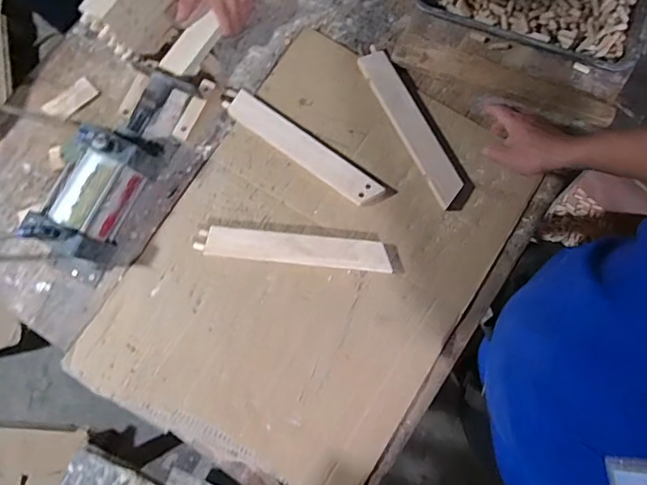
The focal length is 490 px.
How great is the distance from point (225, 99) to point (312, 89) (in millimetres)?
148

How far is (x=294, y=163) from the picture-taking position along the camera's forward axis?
2.666 ft

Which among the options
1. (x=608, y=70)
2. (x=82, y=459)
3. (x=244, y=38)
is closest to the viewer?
(x=82, y=459)

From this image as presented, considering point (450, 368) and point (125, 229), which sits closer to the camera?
point (450, 368)

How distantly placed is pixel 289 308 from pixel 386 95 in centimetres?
38.0

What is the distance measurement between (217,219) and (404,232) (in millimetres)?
300

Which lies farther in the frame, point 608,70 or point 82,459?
point 608,70

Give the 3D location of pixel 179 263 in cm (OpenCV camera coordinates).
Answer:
(-22.4, 3.4, 80.4)

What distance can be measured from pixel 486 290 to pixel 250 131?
46.3cm

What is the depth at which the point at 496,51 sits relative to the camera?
817 mm

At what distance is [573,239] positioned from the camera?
1.43m

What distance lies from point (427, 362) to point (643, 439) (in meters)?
0.51

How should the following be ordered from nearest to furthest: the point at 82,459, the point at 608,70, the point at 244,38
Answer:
the point at 82,459 < the point at 608,70 < the point at 244,38

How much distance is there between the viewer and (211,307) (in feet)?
2.58

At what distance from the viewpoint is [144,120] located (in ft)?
2.67

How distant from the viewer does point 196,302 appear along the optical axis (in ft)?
2.60

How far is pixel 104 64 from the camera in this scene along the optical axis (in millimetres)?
913

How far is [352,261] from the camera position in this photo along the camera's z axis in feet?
2.49

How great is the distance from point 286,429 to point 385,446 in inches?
5.84

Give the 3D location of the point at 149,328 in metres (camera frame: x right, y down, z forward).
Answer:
(-0.267, 0.133, 0.796)

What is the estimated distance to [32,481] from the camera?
1.36m

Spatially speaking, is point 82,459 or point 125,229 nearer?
point 82,459

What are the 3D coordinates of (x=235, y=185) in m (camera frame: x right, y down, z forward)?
(-0.142, -0.094, 0.822)
